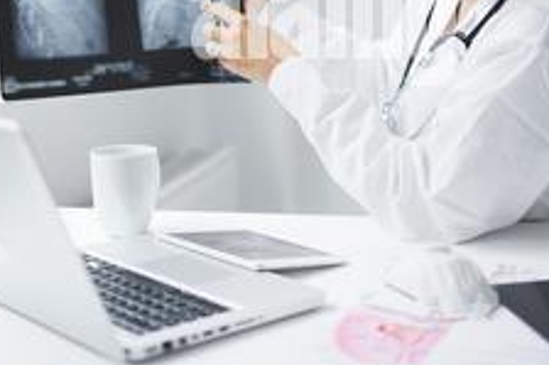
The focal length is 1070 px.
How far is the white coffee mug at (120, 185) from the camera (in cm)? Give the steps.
Edge pixels: (124, 144), (124, 239)
Actual span: about 11.8 cm
Span in pixels = 239 - 144 = 95 px
Depth = focal length * actual span / span in pixels = 1070 * 11.8 / 95 = 132.9 cm
